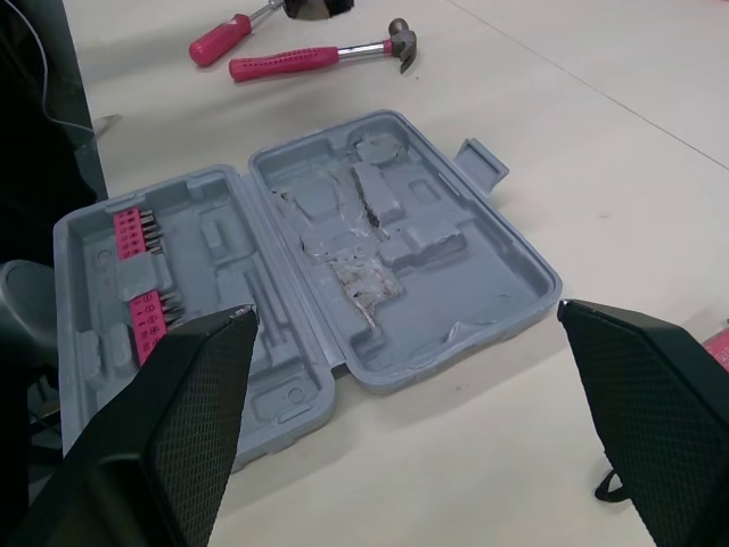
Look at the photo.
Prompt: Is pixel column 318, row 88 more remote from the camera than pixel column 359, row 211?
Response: yes

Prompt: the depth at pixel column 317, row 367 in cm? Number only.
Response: 21.7

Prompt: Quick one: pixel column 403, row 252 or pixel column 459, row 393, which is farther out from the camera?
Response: pixel column 403, row 252

